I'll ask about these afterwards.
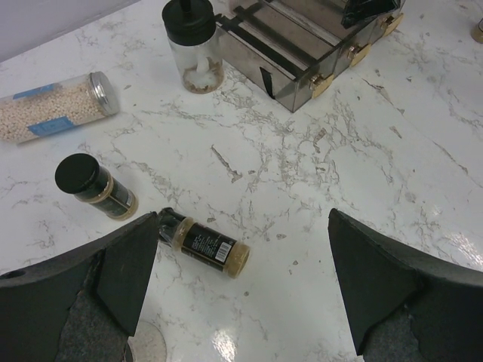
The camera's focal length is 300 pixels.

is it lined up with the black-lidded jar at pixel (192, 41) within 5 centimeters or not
No
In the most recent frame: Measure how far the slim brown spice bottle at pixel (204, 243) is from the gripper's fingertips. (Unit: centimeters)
About 17.0 centimeters
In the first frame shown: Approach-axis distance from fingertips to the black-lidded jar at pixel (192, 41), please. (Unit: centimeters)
About 26.9 centimeters
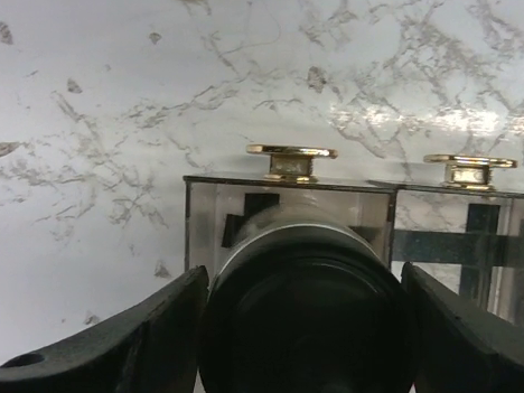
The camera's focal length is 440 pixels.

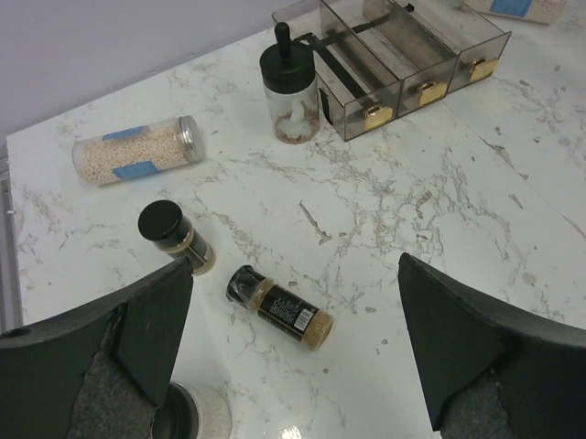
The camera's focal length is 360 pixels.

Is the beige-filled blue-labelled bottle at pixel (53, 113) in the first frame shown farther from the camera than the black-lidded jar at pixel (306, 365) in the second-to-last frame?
Yes
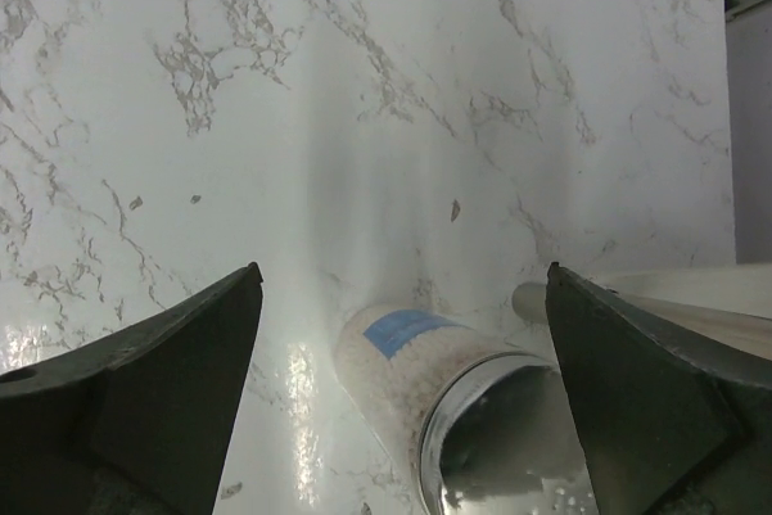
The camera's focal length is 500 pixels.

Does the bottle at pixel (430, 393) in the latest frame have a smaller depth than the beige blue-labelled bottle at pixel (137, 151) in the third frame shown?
Yes
